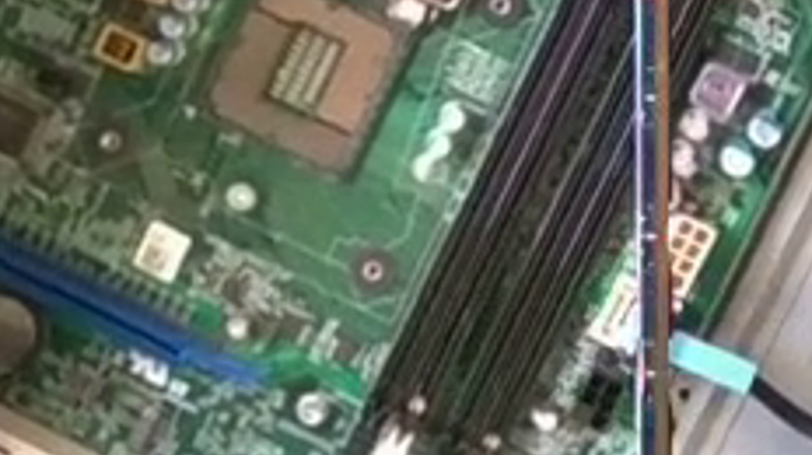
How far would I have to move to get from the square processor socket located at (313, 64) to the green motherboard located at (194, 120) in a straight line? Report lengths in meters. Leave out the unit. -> 0.034
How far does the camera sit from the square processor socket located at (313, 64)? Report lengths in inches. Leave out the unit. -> 13.8
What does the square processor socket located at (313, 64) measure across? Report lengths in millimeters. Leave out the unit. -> 41
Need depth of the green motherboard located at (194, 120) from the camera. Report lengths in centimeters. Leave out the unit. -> 35.2
